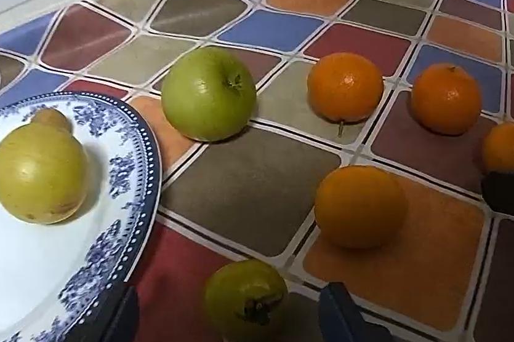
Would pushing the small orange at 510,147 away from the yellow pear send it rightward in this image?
Yes.
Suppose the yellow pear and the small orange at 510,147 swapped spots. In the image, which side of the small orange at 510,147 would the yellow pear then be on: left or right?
Right.
